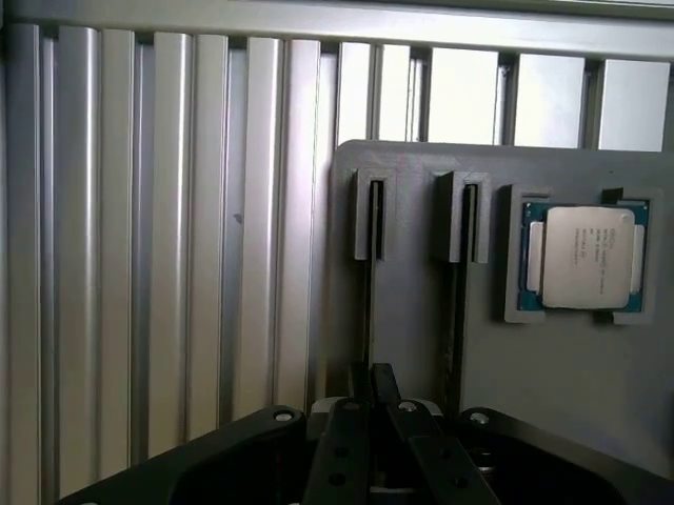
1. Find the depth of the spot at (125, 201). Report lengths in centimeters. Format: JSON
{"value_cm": 18.2}
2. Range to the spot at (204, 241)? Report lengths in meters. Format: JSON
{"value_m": 0.185}
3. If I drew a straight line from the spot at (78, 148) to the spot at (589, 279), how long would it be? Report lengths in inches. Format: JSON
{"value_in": 8.9}
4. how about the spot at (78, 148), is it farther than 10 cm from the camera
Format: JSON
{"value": true}
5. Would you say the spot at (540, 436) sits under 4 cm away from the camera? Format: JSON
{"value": false}
